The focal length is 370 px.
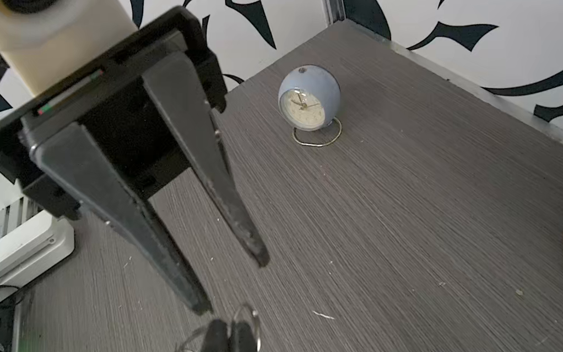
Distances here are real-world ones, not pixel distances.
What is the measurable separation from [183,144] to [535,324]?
37.9 centimetres

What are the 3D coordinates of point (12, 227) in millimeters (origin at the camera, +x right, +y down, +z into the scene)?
(-504, 91, 652)

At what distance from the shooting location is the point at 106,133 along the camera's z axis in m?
0.148

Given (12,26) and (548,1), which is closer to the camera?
(12,26)

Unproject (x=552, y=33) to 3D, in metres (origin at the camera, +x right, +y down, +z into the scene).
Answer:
(0.305, -0.155, 0.449)

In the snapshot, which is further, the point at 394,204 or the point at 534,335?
the point at 394,204

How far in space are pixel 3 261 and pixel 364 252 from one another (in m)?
0.514

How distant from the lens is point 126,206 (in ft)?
0.420

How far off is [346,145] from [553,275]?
258mm

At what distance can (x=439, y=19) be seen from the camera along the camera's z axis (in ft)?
1.886

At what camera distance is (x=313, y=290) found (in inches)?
17.48

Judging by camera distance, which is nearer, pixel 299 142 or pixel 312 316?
pixel 312 316

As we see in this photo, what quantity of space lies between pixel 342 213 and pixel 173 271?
0.382 metres

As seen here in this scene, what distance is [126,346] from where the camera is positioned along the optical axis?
46.4 cm

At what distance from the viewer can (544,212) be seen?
0.433 m

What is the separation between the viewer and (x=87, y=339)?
18.98 inches

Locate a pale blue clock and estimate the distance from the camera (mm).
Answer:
[307,100], 520 mm

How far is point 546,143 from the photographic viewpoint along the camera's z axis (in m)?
0.476
